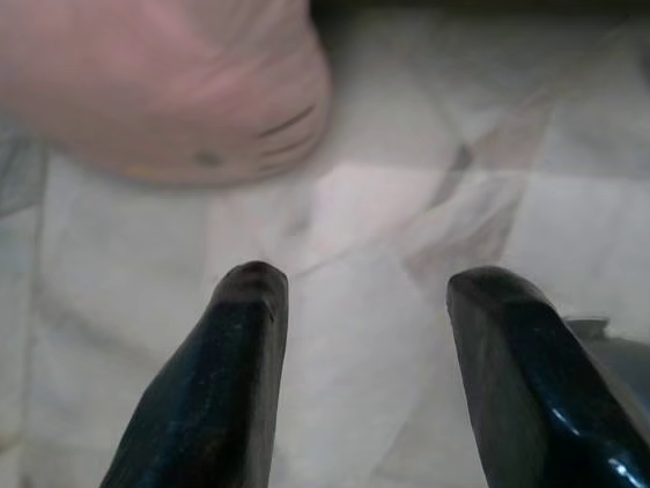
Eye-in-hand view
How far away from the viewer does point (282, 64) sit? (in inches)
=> 17.5 inches.
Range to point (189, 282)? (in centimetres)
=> 71.8 centimetres.
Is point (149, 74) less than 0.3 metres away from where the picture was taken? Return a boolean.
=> False
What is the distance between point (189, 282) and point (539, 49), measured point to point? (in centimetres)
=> 62.4 centimetres.
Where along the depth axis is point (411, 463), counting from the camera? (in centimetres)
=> 63.7 centimetres.
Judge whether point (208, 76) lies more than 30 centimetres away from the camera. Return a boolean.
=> True
